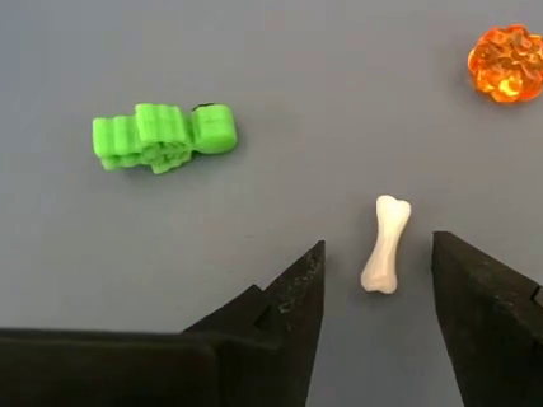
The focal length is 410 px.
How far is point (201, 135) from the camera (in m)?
0.104
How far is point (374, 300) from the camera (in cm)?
10.2
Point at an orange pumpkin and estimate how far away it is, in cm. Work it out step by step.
Location: (510, 62)
Opposite edges: (505, 27), (517, 102)
Span in the image = √((517 − 505)² + (102 − 27)²) = 76 px
Actual span ≈ 2.2 cm
Depth = focal length × actual span / span in the image = 410 × 2.2 / 76 = 11.9 cm
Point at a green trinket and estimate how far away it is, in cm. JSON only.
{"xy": [160, 137], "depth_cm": 9.9}
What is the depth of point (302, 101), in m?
0.118
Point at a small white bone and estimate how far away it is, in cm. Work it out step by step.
Location: (385, 244)
Opposite edges: (376, 292), (394, 198)
Span in the image = √((394 − 376)² + (292 − 198)²) = 96 px
Actual span ≈ 2.4 cm
Depth = focal length × actual span / span in the image = 410 × 2.4 / 96 = 10.2 cm
